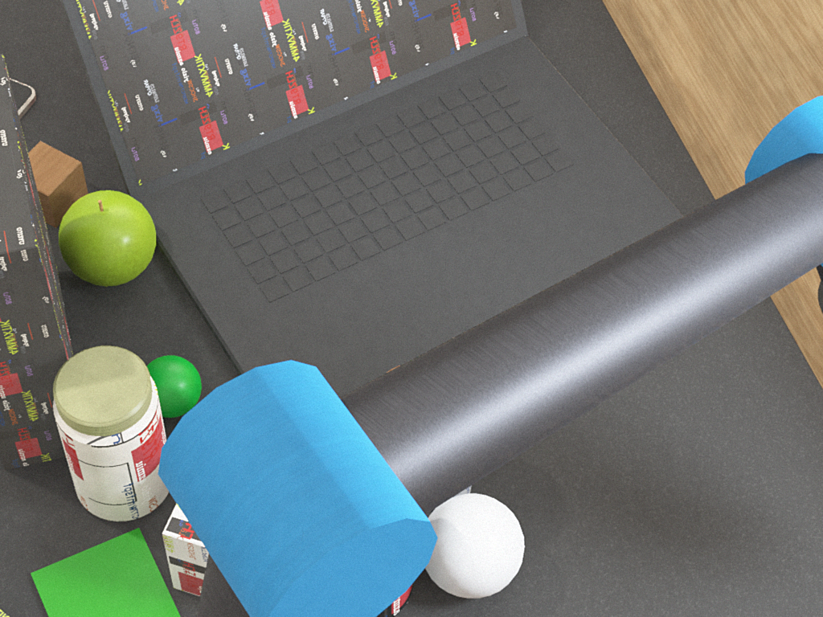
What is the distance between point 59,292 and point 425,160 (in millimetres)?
297

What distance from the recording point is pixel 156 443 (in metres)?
1.11

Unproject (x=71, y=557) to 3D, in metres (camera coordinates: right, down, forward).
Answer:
(-0.223, 0.164, 1.136)

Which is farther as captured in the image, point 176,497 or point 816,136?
point 816,136

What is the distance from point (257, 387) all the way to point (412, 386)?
0.203ft

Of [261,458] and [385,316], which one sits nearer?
[261,458]

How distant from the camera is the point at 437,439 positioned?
57.6 cm

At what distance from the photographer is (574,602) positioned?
1126mm

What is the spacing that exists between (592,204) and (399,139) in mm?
159

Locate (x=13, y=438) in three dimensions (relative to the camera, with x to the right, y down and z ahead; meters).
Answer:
(-0.264, 0.086, 1.149)

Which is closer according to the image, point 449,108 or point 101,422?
point 101,422

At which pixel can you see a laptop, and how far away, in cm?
(355, 168), 132.2 cm

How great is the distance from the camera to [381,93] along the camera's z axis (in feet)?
4.48

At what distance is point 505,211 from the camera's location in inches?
51.22

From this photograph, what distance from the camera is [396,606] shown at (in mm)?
1103

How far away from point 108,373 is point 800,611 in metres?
0.47

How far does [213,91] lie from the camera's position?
1.30 m

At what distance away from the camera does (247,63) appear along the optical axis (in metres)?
1.30
